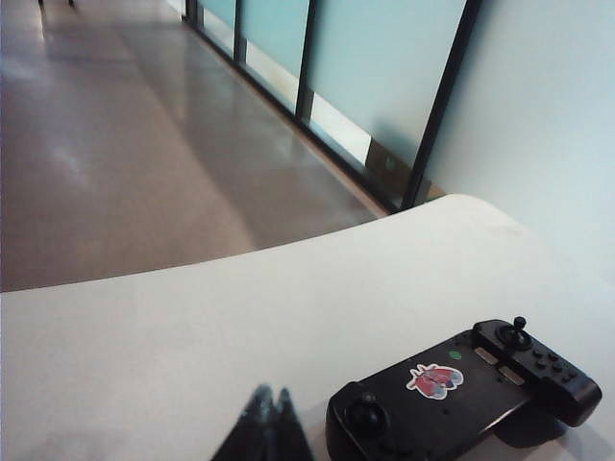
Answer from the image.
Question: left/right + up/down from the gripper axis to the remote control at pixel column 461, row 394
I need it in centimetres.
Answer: The gripper should go 12.1 centimetres right and 19.6 centimetres down.

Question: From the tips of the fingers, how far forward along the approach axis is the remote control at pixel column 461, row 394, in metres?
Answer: Roughly 0.173 metres.

